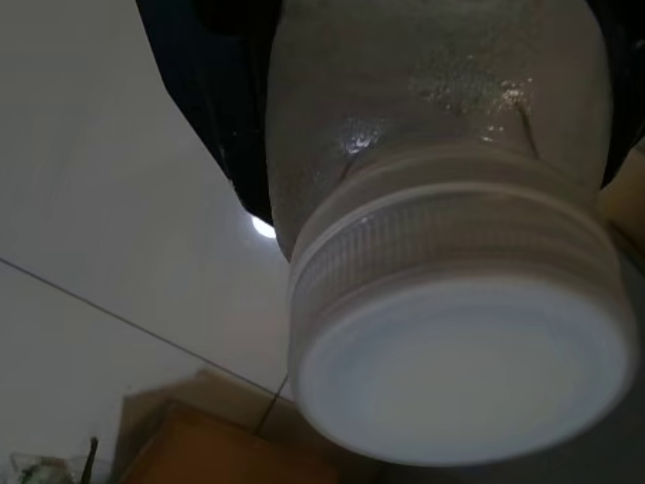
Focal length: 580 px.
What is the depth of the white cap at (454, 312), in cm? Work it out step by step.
Real span ≈ 3.7 cm
Edge pixels: (292, 312), (629, 312)
Apparent span = 629 − 292 = 337 px
Distance = focal length × real span / apparent span = 580 × 3.7 / 337 = 6.4 cm
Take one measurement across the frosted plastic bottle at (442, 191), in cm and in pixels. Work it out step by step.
Real span ≈ 4.3 cm
Edge pixels: (274, 209), (601, 175)
Apparent span = √((601 − 274)² + (209 − 175)²) = 329 px
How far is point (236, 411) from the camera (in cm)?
91.8
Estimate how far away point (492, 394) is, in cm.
6.9
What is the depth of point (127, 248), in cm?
81.8
